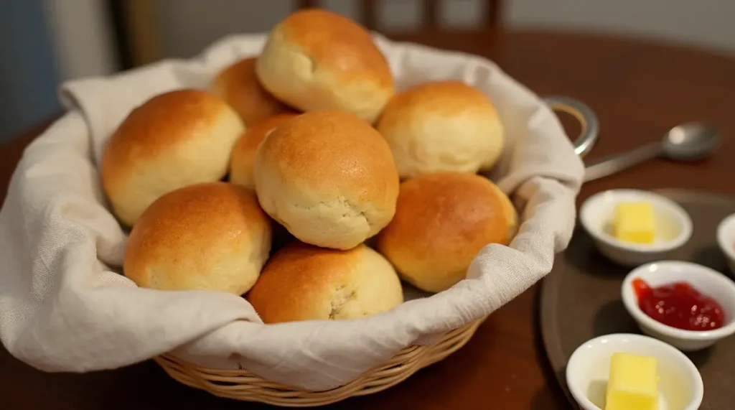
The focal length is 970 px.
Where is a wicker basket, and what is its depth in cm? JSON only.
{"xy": [301, 398], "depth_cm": 47.1}
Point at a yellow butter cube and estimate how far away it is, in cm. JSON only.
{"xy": [634, 222], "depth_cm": 57.8}
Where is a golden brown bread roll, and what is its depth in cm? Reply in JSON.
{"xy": [324, 284], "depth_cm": 47.8}
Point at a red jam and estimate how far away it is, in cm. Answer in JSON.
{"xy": [679, 306], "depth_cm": 53.3}
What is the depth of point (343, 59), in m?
0.555
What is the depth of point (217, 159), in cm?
55.3
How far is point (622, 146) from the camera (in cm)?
69.4
